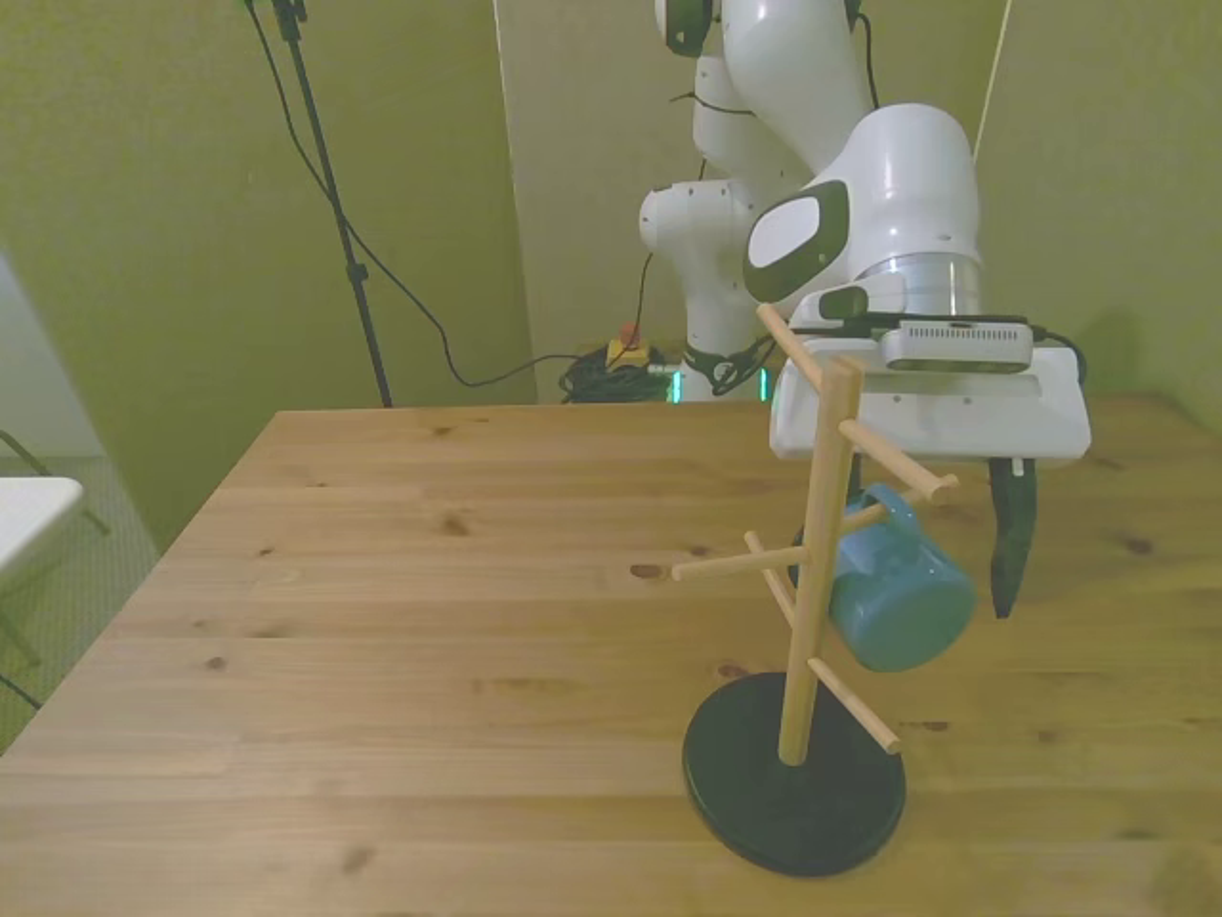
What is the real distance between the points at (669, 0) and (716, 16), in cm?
5.8
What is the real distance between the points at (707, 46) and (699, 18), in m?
0.040
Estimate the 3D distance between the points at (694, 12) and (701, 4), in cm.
1.1
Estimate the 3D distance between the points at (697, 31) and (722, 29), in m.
0.026
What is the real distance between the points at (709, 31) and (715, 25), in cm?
1.0
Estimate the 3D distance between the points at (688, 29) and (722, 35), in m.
0.037
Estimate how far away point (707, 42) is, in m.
0.795
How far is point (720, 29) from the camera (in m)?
0.782
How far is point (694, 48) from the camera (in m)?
0.811
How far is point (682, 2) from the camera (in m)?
0.769
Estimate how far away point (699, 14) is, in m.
0.765
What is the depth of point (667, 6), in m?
0.795
